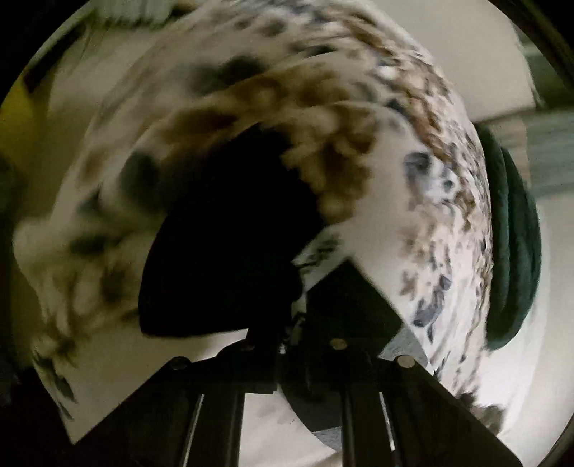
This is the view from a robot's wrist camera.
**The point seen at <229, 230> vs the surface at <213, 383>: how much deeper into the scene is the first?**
1.9 inches

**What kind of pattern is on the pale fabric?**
Brown and grey floral-like blotches

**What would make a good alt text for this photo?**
A dark gripper reaches toward a crumpled piece of black cloth on a patterned fabric surface.

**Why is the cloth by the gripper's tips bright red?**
It isn't red; the cloth by the gripper's tips is black.

